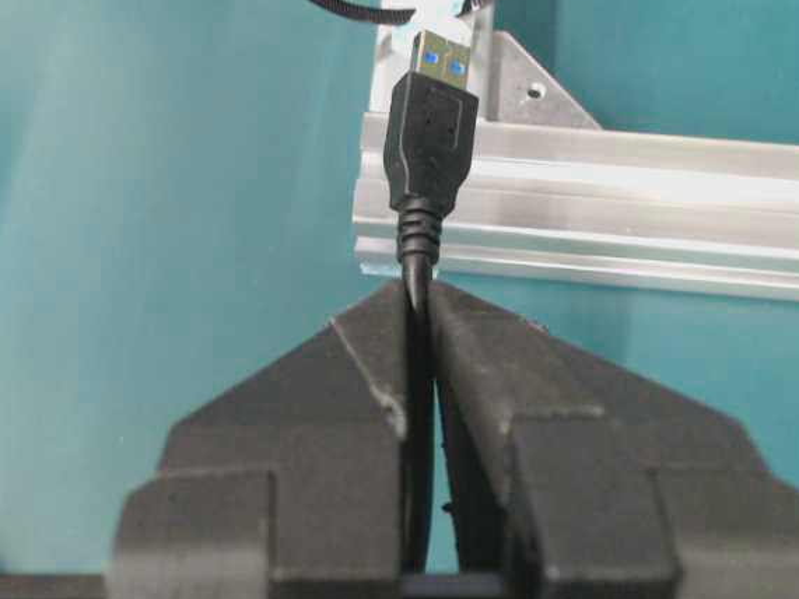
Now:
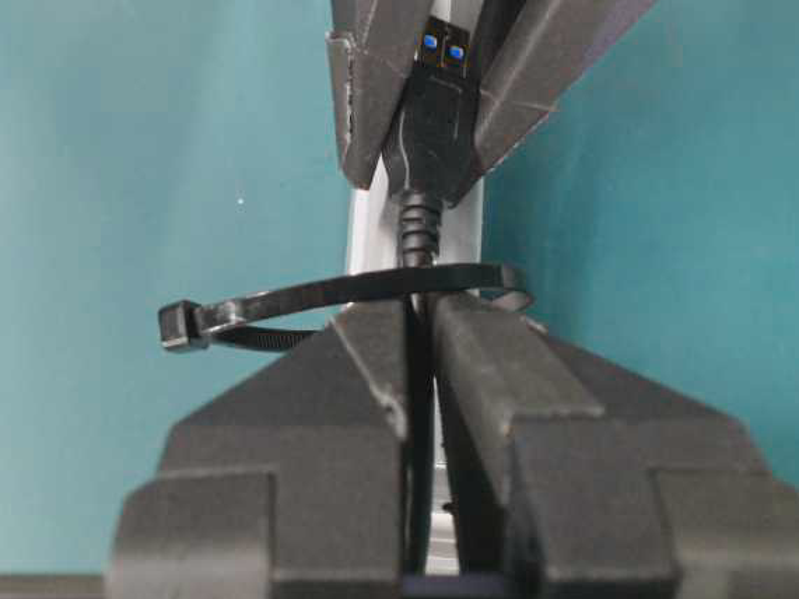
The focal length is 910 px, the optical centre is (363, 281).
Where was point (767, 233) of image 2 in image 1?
out of view
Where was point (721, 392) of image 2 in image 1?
[717, 116]
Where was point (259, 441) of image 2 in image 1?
on the gripper
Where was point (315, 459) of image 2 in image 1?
on the gripper
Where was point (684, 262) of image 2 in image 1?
[684, 15]
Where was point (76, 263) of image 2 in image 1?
[163, 21]
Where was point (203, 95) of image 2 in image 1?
out of view
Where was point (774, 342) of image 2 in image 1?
[766, 77]
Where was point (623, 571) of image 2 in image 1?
on the gripper
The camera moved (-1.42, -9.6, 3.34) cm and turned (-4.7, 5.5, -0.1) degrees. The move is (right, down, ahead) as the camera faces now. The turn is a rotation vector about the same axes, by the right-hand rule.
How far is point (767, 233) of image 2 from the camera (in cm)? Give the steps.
Same point in image 1: out of view, so can't triangulate
Depth by eye ≈ 24.0 cm
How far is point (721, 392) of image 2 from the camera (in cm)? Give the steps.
Same point in image 1: (717, 116)
Lens distortion: small
Without the rotation = (717, 116) rotated by (4.7, -5.5, 0.1) degrees = (625, 45)
Shift in y = 45 - 392 = -347 px
Pixels from centre = 45 - 281 = -236 px
Depth = (focal length × move down - pixels from centre × move ahead) / shift = (910 × (-9.6) - (-236) × 3.34) / (-347) = (-8736 - (-788.24)) / (-347) = -7947.76 / (-347) = 22.9 cm
